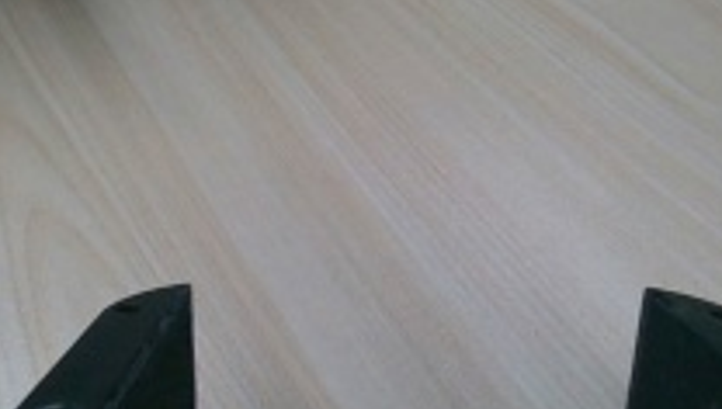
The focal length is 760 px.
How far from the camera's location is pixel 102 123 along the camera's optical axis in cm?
20.3

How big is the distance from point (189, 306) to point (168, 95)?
0.12 meters

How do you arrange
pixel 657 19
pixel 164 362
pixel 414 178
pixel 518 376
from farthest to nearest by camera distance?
pixel 657 19, pixel 414 178, pixel 518 376, pixel 164 362

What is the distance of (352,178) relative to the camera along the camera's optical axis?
186 millimetres

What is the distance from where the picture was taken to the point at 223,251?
0.17 metres

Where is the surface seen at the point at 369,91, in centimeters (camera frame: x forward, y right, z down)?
(20.6, 0.2, -3.0)

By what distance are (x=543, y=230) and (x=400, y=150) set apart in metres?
0.04

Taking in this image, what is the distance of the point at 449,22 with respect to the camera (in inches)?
8.81

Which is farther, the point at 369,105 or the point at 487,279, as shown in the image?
the point at 369,105

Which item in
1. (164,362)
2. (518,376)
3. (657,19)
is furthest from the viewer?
(657,19)

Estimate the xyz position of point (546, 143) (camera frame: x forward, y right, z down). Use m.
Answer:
(0.190, 0.046, -0.015)

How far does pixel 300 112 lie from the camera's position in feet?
0.66

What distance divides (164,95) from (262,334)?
8.4 centimetres

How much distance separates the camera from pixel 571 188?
180 mm

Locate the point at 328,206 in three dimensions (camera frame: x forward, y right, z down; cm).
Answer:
(18.0, -0.8, 0.1)

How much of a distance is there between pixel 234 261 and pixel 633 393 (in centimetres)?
9.5

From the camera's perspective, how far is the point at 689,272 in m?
0.16

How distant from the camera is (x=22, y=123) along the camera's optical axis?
204mm

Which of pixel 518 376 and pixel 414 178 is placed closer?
pixel 518 376

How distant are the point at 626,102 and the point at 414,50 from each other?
58 mm

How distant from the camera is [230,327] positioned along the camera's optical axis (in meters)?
0.16

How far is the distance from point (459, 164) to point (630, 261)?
4.6 cm

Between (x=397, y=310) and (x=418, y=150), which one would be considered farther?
(x=418, y=150)
